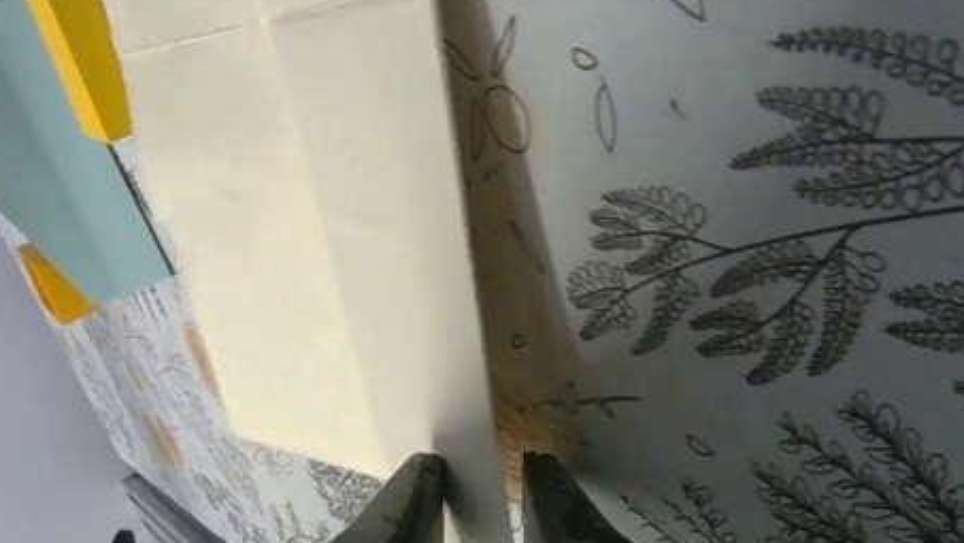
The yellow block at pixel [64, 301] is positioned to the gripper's left.
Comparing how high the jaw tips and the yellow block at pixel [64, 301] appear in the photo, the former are lower.
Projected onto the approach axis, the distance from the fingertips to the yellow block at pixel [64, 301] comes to 0.208 m.
